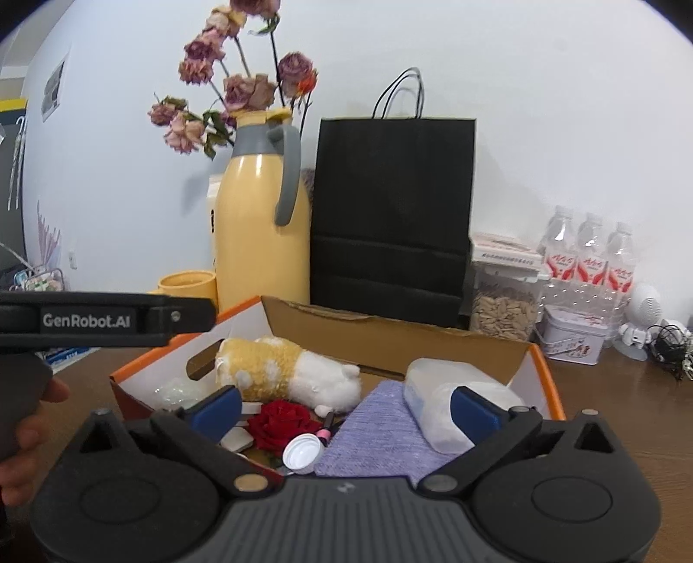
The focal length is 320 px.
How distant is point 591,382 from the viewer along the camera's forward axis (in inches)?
13.61

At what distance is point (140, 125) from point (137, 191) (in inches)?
8.58

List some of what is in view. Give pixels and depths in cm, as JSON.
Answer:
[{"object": "purple cloth", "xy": [381, 438], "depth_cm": 20.4}, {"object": "orange-edged cardboard box", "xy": [532, 359], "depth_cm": 27.6}, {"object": "tin", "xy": [571, 338], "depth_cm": 39.1}, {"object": "white plastic container", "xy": [441, 398], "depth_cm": 19.1}, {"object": "white-capped bottle", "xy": [302, 453], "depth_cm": 20.3}]

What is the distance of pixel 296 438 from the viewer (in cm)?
21.4

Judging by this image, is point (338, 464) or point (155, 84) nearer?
point (338, 464)

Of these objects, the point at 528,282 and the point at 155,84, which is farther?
the point at 155,84

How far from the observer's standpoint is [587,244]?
427mm

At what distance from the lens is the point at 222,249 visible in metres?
0.413

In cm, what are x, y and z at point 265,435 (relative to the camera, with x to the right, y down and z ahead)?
(-6.3, 9.5, 23.1)

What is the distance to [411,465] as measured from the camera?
0.173 metres

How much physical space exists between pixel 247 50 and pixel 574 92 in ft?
2.286

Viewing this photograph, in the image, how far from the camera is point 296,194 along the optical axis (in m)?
0.361

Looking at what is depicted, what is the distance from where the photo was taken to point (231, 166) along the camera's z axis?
38.6cm

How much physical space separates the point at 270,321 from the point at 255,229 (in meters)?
0.119

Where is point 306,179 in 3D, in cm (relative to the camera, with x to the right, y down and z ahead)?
(-7.0, -22.5, 51.0)

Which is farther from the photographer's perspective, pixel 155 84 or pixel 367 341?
pixel 155 84

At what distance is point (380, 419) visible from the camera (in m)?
0.230

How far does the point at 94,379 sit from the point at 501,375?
486 millimetres
